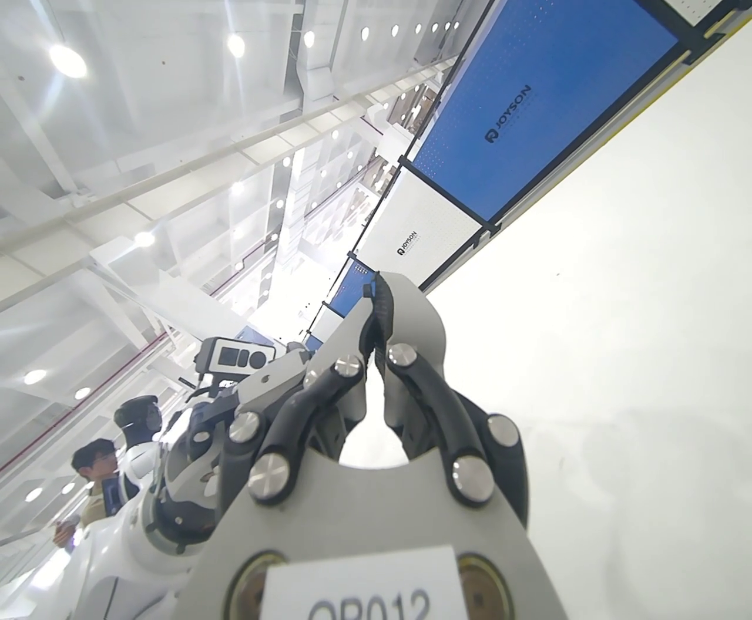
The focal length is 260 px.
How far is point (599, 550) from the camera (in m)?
0.119
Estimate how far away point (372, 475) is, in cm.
5.8
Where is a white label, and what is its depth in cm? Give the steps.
Position in the image: (416, 584)
Endpoints: (265, 583), (459, 583)
Size in pixels = 459 - 265 = 194 px
Physical size ~ 3.2 cm
Distance = focal length * physical size / size in pixels = 260 * 3.2 / 194 = 4.3 cm
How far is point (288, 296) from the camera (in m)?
5.290
